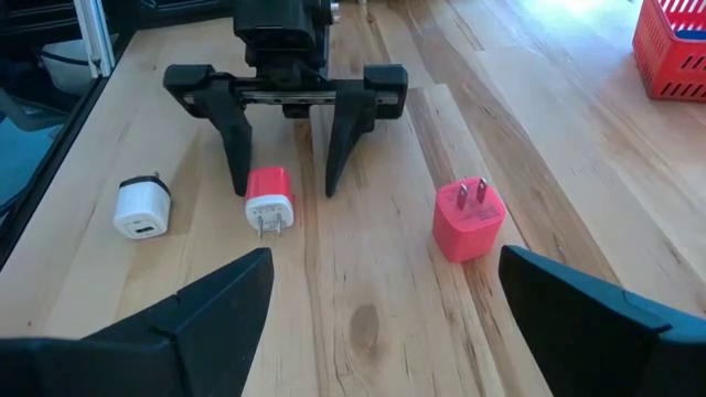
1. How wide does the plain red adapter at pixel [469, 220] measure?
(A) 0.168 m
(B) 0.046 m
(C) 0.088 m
B
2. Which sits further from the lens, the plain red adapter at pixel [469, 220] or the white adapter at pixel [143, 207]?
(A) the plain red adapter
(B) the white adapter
B
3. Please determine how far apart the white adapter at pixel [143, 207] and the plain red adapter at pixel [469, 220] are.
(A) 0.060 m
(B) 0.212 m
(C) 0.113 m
B
